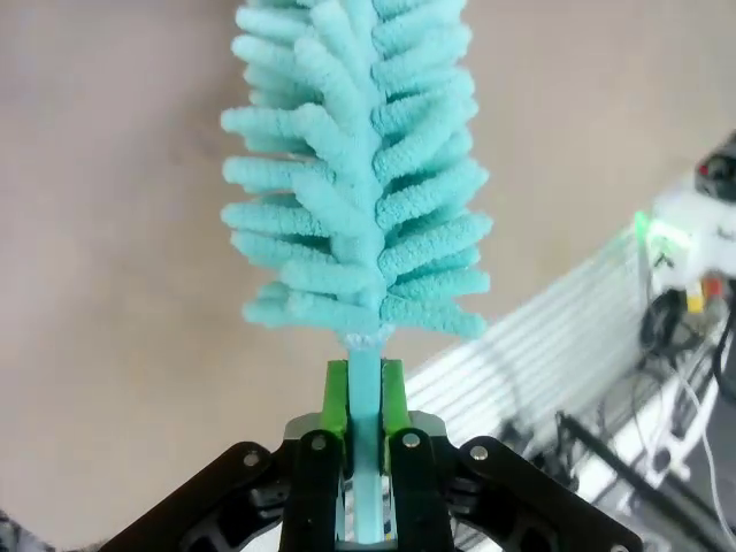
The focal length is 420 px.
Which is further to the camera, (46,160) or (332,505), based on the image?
(46,160)

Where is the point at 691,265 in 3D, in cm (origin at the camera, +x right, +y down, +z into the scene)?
(59.0, -3.5, 57.3)

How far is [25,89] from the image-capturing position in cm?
18.3

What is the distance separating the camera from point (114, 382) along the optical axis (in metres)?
0.28

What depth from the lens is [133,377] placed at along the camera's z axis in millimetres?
287

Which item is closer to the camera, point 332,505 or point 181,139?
point 332,505

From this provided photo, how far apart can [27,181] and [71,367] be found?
14.2 centimetres

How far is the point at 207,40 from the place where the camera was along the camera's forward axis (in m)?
0.22

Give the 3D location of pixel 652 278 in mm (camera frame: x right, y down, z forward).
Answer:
(565, -12, 665)

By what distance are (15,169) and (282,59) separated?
0.23 metres

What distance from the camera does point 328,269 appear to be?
111 mm

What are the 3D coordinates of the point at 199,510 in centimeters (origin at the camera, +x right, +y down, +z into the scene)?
(-3.6, 5.0, 8.0)

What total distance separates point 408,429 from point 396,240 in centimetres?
5.1

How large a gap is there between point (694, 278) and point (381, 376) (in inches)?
30.36

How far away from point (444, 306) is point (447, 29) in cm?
8.0

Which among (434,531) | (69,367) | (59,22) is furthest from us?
(69,367)

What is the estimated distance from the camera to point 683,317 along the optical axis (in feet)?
2.48

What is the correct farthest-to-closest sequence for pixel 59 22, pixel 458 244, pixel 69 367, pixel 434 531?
pixel 69 367 → pixel 59 22 → pixel 458 244 → pixel 434 531

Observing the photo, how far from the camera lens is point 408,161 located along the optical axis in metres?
0.11

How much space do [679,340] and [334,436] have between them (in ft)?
3.37

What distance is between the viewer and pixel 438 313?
0.381 feet

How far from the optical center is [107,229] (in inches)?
9.54

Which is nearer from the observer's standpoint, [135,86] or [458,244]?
[458,244]
